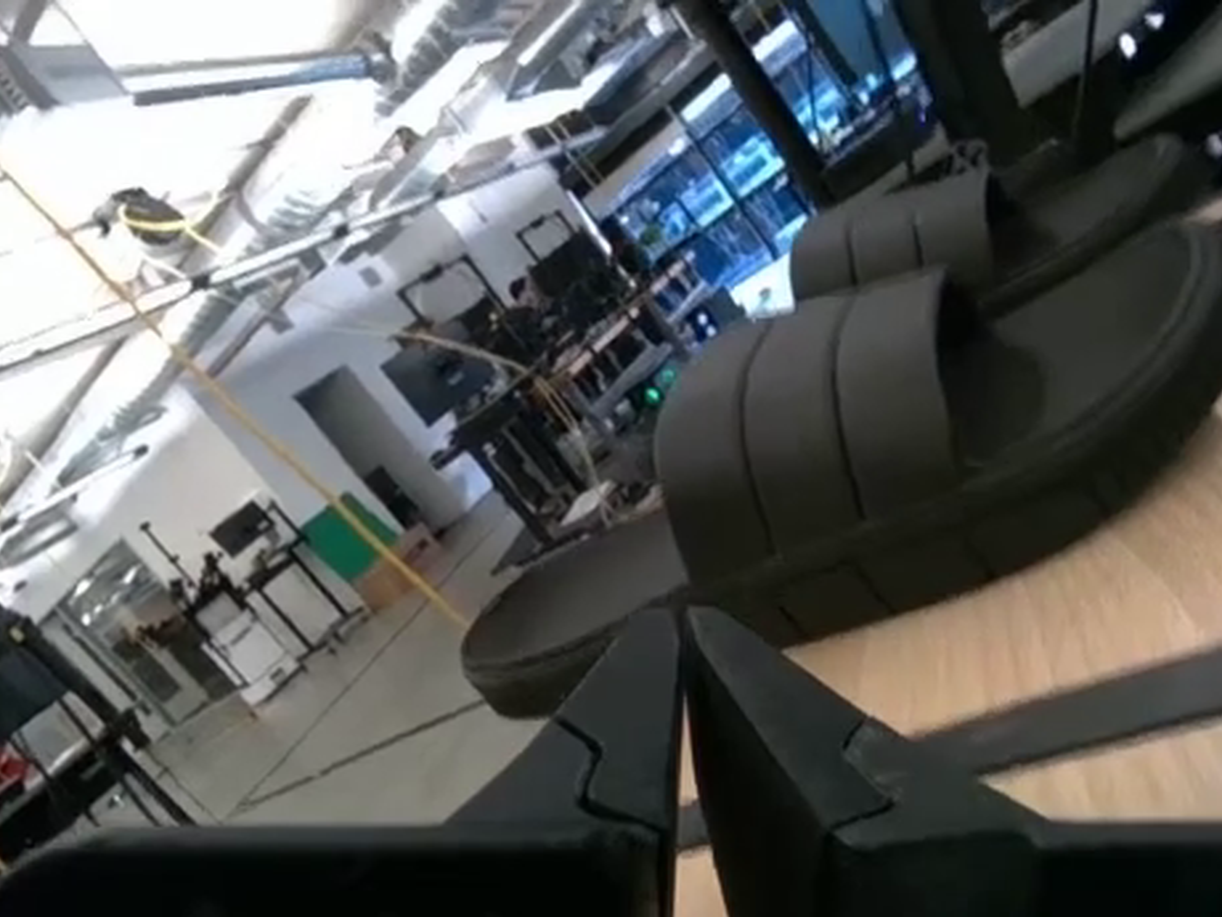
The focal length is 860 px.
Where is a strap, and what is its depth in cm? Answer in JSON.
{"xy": [913, 314], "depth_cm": 18.3}
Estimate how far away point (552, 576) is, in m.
0.28
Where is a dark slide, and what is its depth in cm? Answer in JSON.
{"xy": [1013, 237], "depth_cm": 28.3}
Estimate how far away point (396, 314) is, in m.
4.92
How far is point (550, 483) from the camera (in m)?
4.64
